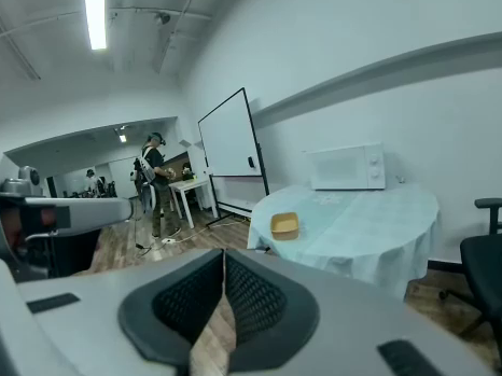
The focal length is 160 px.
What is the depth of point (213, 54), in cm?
192.8
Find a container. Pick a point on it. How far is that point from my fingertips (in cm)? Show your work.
Where the fingertips would meet: at (218, 248), depth ≈ 10.7 cm
Container: at (284, 226), depth ≈ 67.5 cm
Ahead = object depth − fingertip depth = 67.5 − 10.7 = 56.8 cm
Right of the fingertips ≈ 25.7 cm
Down from the fingertips ≈ 18.9 cm
Distance = √(ahead² + right² + down²) = √(56.8² + 25.7² + 18.9²) = 65.1 cm
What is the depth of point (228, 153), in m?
1.96
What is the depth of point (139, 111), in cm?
272.1
